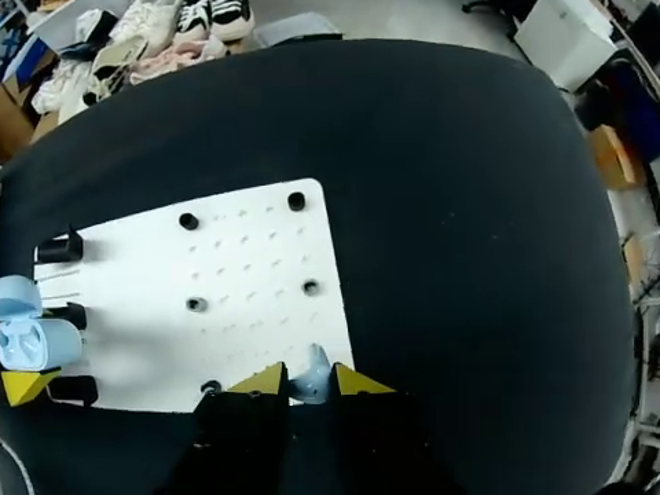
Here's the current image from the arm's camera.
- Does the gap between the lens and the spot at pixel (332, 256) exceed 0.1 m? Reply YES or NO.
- YES.
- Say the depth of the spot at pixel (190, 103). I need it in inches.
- ~9.1 in.
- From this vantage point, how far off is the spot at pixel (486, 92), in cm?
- ~25.9 cm.
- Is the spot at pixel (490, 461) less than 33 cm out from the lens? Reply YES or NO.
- YES.
